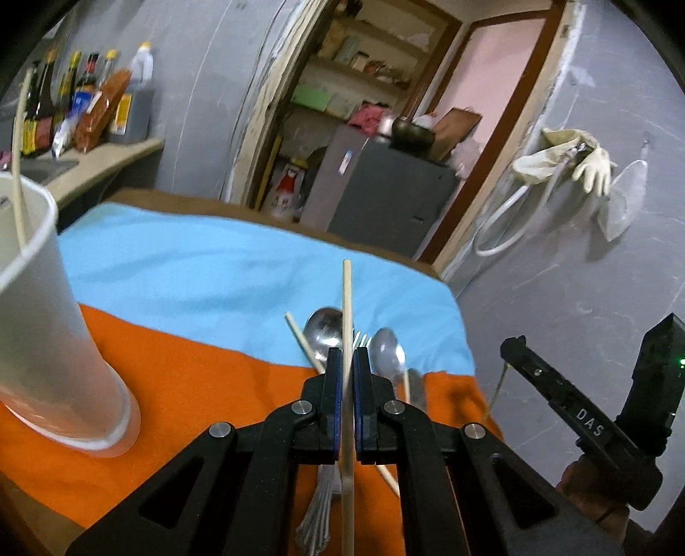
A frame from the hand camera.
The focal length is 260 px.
Prompt: Is the gap between the camera and pixel (303, 157) smaller than 3000 mm?
Response: Yep

Prompt: Distance from camera to pixel (153, 152) minus distance to pixel (171, 195): what is it? Report lengths in mm.
Response: 205 mm

Prompt: Find the distance between pixel (364, 432) and the camera. Report lengths in mm.
Response: 72 mm

